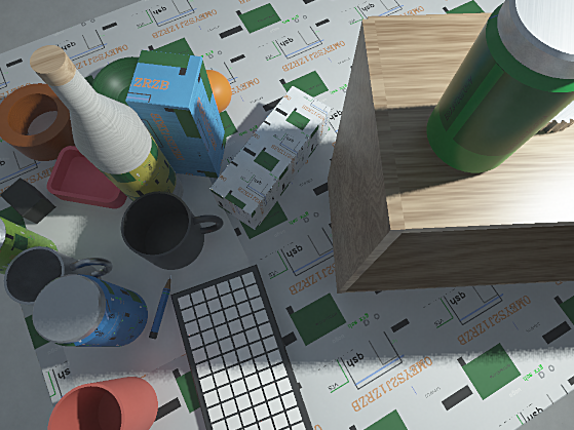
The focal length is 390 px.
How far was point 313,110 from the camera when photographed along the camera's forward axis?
589 mm

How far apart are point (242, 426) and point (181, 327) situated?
0.153 meters

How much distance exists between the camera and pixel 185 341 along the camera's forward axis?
538 millimetres

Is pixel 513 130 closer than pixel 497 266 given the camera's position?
Yes

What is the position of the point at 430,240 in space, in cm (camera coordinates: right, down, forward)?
(21.9, 3.9, 58.6)

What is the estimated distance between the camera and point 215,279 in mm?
566

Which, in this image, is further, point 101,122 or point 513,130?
point 101,122

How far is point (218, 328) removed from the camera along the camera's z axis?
0.540m

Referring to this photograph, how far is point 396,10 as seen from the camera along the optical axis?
0.746m

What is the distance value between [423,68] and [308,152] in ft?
1.046

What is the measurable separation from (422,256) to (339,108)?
0.946 ft

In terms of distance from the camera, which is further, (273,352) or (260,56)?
(260,56)

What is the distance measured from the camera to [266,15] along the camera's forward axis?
743 millimetres

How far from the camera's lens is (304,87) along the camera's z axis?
0.690 metres

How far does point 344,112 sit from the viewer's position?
1.431 ft

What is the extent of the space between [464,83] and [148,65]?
1.236ft

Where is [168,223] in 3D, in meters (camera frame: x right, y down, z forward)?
(-0.182, 0.013, 0.604)
